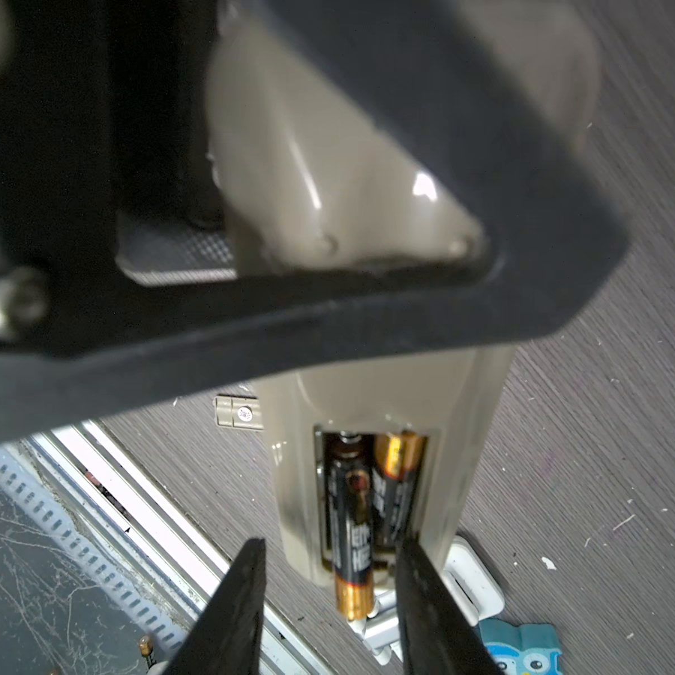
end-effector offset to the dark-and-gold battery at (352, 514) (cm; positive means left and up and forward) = [-0.5, 1.6, -0.2]
